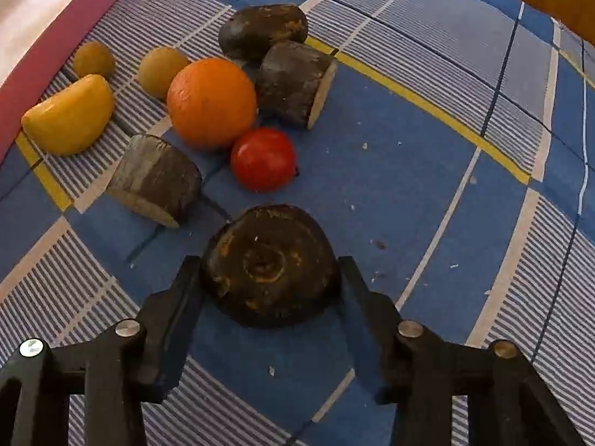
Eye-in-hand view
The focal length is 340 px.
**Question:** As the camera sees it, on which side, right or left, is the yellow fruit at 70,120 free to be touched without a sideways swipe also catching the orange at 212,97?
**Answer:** left

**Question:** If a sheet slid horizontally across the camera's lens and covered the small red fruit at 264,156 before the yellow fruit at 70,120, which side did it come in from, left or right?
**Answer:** right

